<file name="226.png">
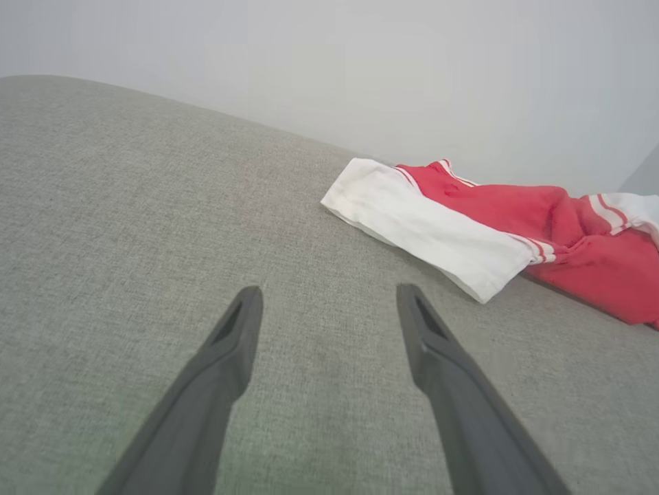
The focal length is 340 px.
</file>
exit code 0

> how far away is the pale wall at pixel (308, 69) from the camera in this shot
about 20.0 in
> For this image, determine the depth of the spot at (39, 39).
about 19.3 in
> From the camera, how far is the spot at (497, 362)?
about 7.6 in
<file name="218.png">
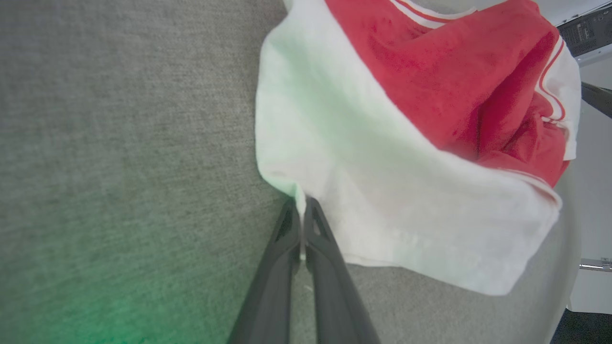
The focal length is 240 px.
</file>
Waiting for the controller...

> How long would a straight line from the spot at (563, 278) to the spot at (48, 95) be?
about 18.6 in
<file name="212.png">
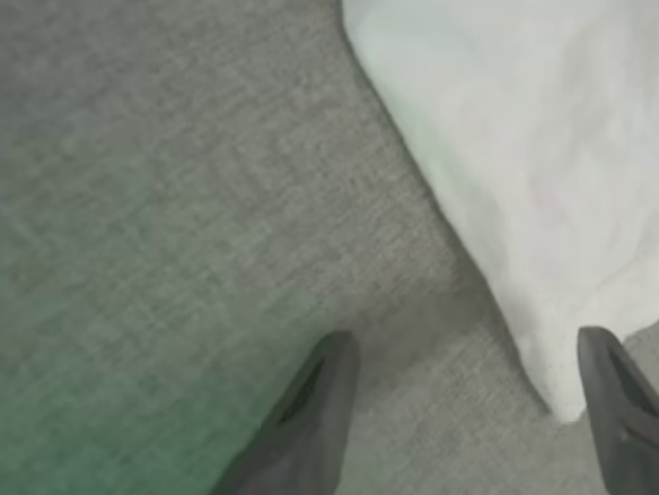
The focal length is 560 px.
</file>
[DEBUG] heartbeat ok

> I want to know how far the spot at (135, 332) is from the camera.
about 4.1 in
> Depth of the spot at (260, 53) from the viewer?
about 4.2 in
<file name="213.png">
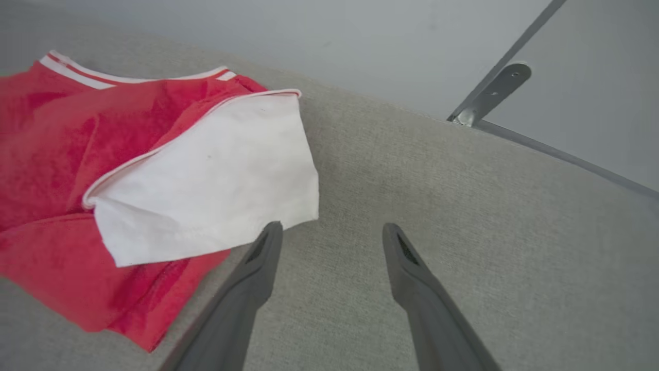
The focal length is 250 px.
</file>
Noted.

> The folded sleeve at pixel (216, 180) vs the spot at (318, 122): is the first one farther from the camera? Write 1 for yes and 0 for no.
0
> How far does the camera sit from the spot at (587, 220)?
about 9.6 in
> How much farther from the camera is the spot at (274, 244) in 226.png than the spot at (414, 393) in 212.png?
3.8 in
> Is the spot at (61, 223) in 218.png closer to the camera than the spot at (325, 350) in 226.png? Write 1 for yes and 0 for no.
1
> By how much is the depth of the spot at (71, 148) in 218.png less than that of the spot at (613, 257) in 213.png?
6.6 in
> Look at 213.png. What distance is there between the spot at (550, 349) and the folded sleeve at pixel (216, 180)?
about 12.0 in
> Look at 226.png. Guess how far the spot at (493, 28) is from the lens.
about 18.0 in
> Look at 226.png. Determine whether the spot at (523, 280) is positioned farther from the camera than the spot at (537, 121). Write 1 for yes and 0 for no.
0
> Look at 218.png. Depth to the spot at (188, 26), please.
about 3.9 in
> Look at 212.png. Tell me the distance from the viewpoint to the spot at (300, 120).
about 4.3 in
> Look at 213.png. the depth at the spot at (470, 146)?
about 9.8 in
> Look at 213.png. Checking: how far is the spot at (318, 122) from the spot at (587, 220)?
about 11.2 in
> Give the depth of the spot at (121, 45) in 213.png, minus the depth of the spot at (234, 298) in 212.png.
6.0 in
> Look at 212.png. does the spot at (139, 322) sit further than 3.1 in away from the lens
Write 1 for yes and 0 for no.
1
